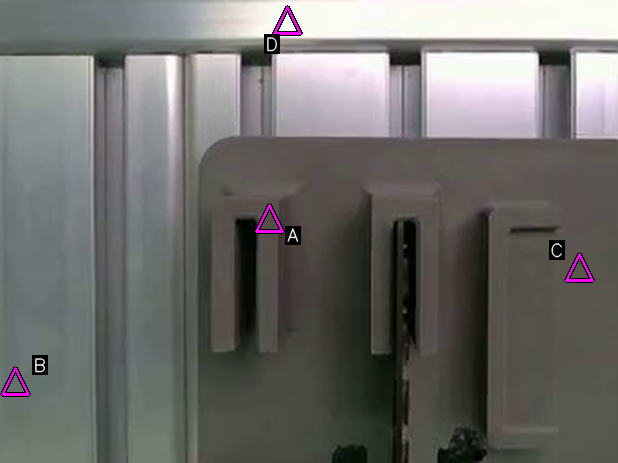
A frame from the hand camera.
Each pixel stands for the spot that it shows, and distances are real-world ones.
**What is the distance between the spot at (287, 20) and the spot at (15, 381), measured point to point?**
12.2 centimeters

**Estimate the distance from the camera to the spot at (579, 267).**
18.1 centimeters

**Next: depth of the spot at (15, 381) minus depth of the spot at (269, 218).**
3.9 centimeters

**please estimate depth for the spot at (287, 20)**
18.7 centimeters

